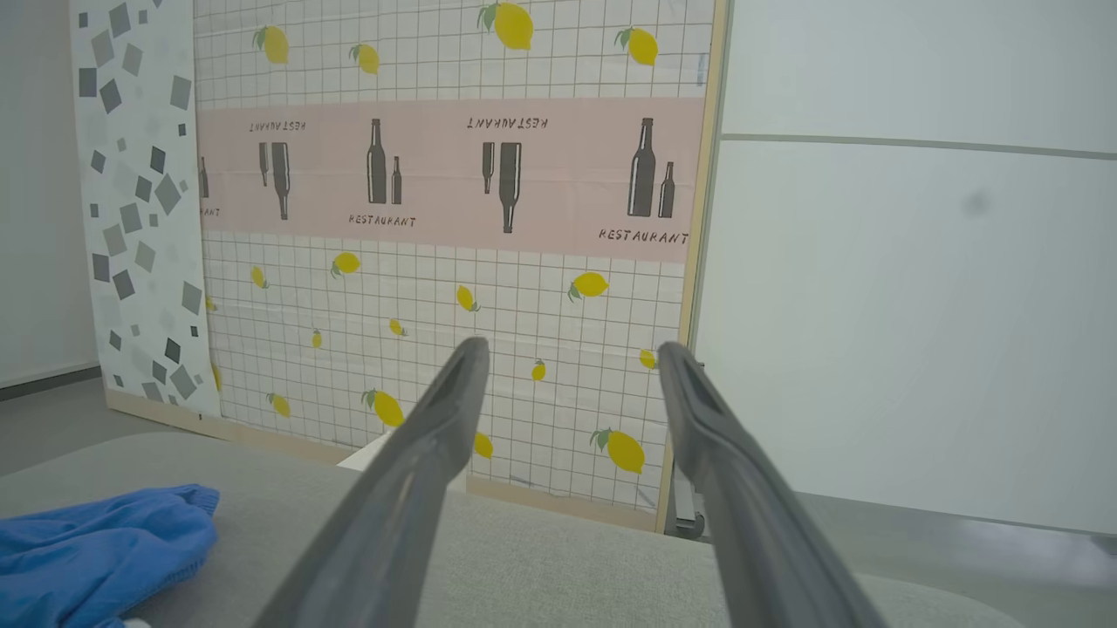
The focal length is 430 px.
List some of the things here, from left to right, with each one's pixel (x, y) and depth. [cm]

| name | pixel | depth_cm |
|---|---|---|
| lemon patterned partition panel | [313, 337] | 108.9 |
| white partition panel | [919, 328] | 92.3 |
| white partition panel | [1038, 73] | 80.8 |

